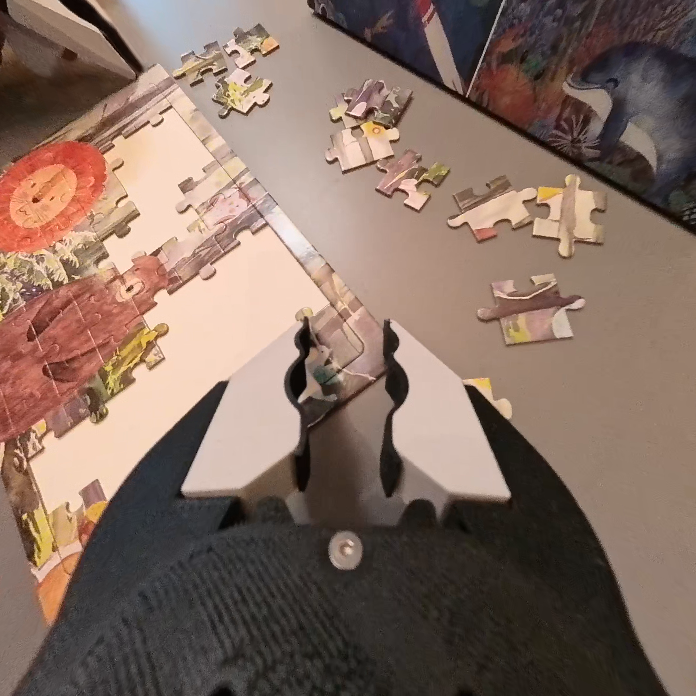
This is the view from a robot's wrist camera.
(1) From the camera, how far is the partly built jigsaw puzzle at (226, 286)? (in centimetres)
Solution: 17.5
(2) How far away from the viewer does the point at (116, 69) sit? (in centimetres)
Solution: 21.8
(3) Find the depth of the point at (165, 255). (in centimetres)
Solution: 18.5
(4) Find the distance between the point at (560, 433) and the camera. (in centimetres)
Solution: 13.3
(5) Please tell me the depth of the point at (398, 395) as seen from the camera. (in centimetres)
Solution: 10.6
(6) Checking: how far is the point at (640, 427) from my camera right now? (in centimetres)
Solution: 13.0
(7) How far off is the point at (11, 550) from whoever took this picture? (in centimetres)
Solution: 15.2
